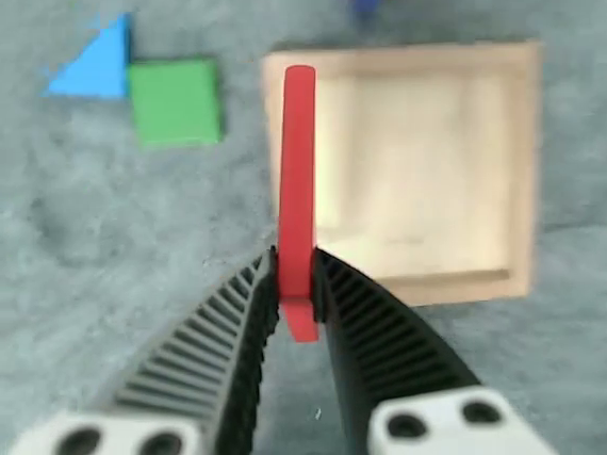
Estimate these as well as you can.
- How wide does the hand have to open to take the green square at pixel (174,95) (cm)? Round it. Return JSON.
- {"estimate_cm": 3}
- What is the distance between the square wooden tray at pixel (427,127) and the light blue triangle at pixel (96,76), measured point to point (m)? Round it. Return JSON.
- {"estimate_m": 0.14}
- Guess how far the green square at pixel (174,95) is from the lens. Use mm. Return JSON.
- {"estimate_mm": 194}
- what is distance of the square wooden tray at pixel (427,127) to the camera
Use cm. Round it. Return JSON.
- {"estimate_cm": 20}
